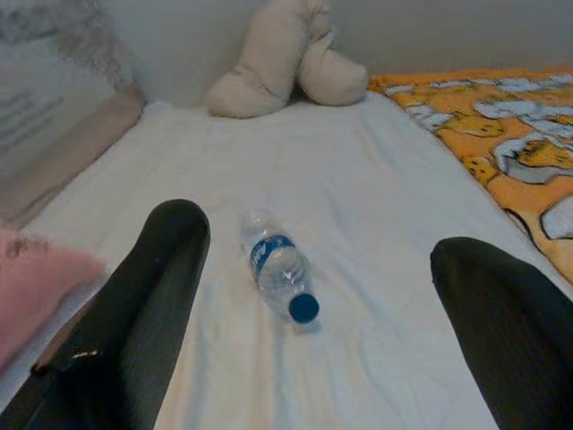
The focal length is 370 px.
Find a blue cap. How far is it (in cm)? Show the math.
Pixel: (303, 308)
Edge pixels: (293, 298), (314, 318)
Span in pixels = sqrt((314 - 293)**2 + (318 - 298)**2) = 29 px
True span ~ 2.8 cm
Depth = focal length * true span / span in pixels = 370 * 2.8 / 29 = 35.7 cm
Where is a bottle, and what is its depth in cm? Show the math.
Pixel: (279, 266)
Edge pixels: (253, 277), (304, 257)
Span in pixels = sqrt((304 - 253)**2 + (277 - 257)**2) = 55 px
True span ~ 6.3 cm
Depth = focal length * true span / span in pixels = 370 * 6.3 / 55 = 42.4 cm
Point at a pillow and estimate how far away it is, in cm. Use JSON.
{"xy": [70, 98], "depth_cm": 82.6}
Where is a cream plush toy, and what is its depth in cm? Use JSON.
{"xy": [289, 36], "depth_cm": 97.2}
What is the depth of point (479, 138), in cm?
74.5
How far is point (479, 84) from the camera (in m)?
1.074
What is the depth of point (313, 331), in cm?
37.7
